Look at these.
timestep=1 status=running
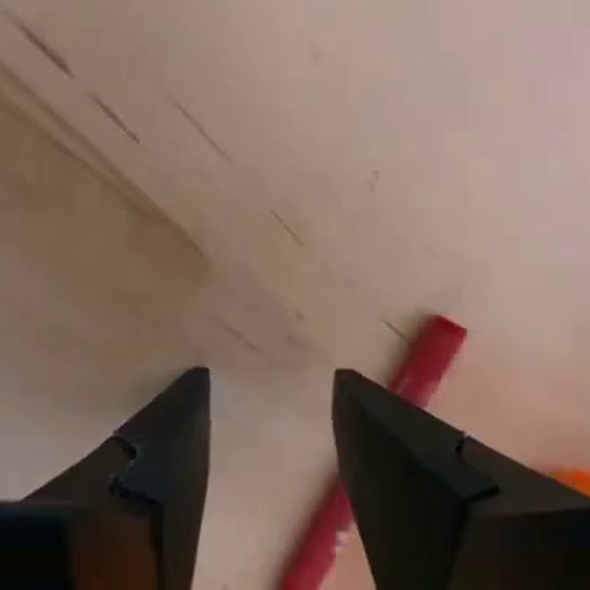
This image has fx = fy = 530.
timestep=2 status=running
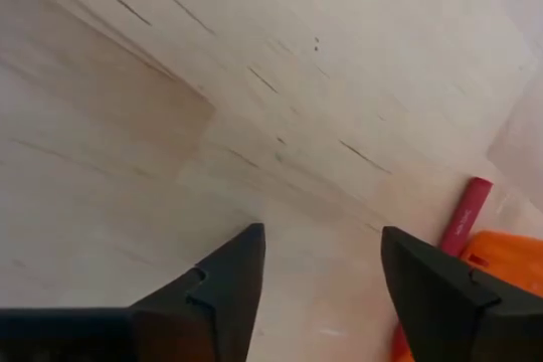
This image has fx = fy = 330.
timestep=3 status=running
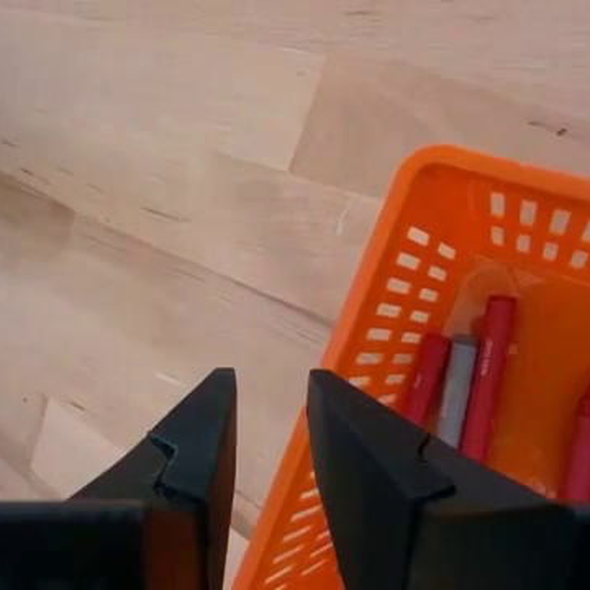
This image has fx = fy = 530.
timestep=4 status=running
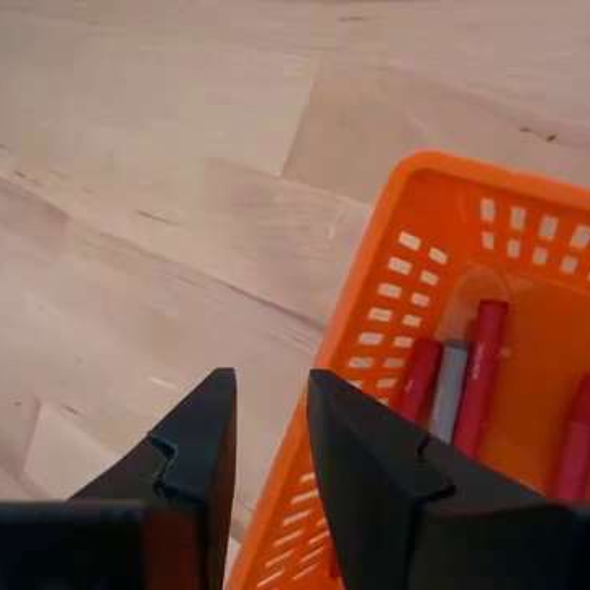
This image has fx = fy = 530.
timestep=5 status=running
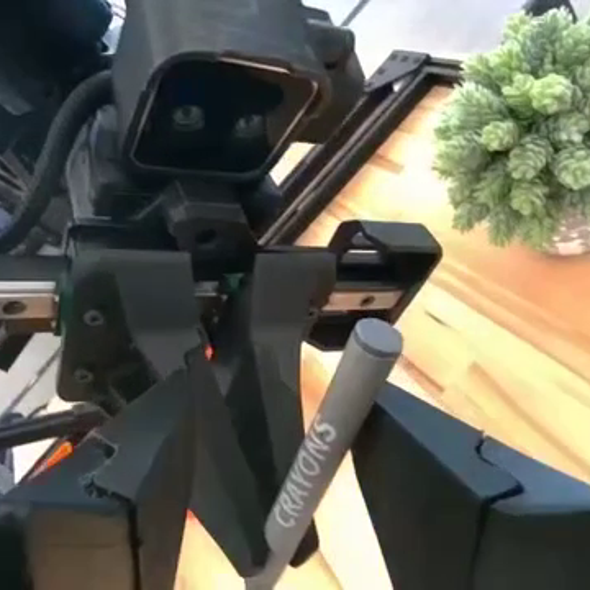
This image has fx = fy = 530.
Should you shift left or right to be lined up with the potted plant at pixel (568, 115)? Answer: Right
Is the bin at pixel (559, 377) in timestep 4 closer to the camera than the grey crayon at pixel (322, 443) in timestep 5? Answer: No
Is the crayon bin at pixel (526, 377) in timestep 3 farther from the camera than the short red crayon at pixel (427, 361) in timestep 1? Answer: Yes
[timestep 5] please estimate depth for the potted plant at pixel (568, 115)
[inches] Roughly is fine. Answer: 11 inches
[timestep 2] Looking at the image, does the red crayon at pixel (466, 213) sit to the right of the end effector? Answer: Yes
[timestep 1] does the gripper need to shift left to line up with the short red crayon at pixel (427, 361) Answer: No
